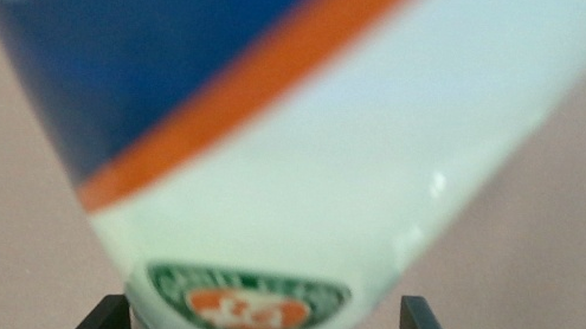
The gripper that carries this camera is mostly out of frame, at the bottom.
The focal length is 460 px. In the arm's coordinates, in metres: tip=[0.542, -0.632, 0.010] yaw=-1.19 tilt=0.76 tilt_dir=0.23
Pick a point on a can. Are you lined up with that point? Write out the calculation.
Can: at (302, 133)
Spot straight below the gripper: (264, 322)
Gap right in the picture ≈ -0.001 m
Gap up in the picture ≈ 0.007 m
Picture right, in the arm's axes = (cos(yaw), sin(yaw)) = (cos(-1.19), sin(-1.19)) = (0.372, -0.928)
Picture up, in the arm's axes = (-sin(yaw), cos(yaw)) = (0.928, 0.372)
Move = gap right × picture right + gap up × picture up = -0.001 × (0.372, -0.928) + 0.007 × (0.928, 0.372) = (0.006, 0.004) m
Goal = tip + move = (0.542, -0.632) + (0.006, 0.004) = (0.548, -0.628) m
Distance to move = √(0.006² + 0.004²) = 0.007 m
Lined up (within 0.02 m)? 0.007 < 0.02, so yes
